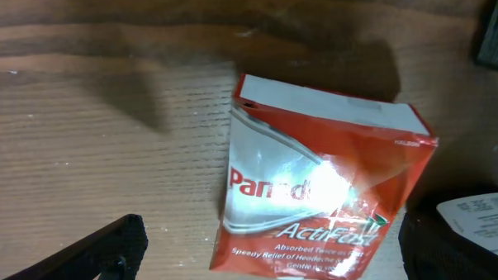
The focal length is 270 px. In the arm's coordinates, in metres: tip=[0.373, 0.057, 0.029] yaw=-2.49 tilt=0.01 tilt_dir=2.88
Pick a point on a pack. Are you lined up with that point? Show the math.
Pack: at (331, 150)
Where the gripper would land: (263, 219)
Gap right in the picture ≈ 0.022 m
Gap up in the picture ≈ 0.029 m
Picture right, in the arm's axes = (cos(yaw), sin(yaw)) = (cos(-2.49), sin(-2.49)) = (-0.795, -0.606)
Picture up, in the arm's axes = (-sin(yaw), cos(yaw)) = (0.606, -0.795)
Move = gap right × picture right + gap up × picture up = 0.022 × (-0.795, -0.606) + 0.029 × (0.606, -0.795) = (0.000, -0.036) m
Goal = tip + move = (0.373, 0.057) + (0.000, -0.036) = (0.373, 0.021) m
Distance to move = √(0.000² + (-0.036)²) = 0.036 m
Lined up (within 0.02 m)? 0.036 ≥ 0.02, so no
